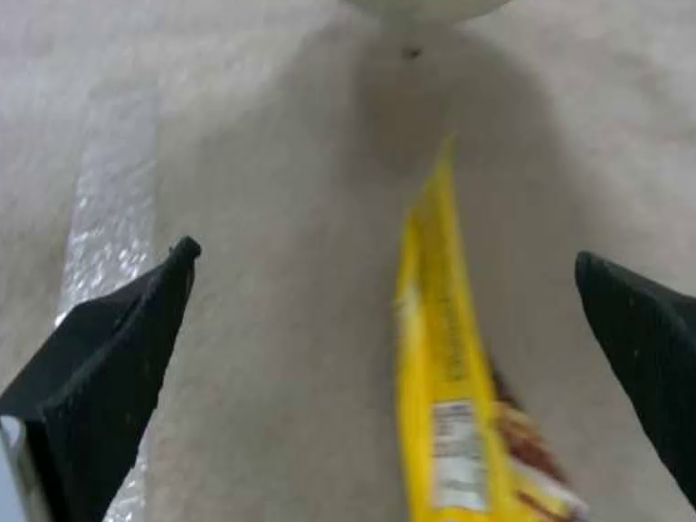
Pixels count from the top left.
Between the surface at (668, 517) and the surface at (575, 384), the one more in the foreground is the surface at (668, 517).
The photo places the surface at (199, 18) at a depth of 15.2 inches.
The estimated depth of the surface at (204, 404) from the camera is 8.5 inches.
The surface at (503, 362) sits 9.2 inches from the camera.
